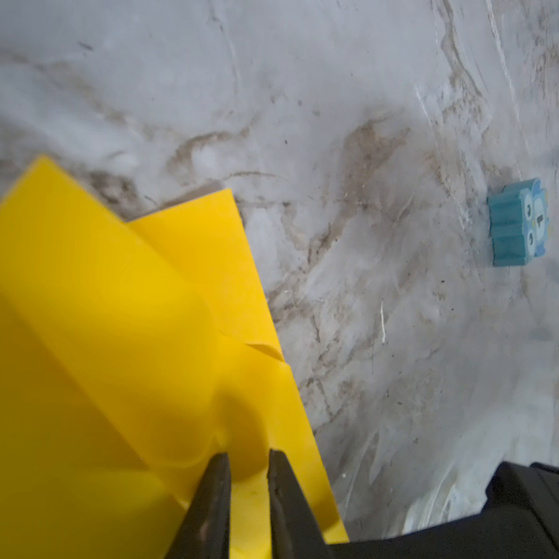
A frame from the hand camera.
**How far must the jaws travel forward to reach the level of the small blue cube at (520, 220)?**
14.7 centimetres.

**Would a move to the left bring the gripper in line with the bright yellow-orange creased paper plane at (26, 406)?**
Yes.

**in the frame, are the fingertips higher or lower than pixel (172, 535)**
Higher.

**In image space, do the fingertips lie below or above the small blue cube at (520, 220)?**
Below.

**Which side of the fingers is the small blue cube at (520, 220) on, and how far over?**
18.7 centimetres to the right.

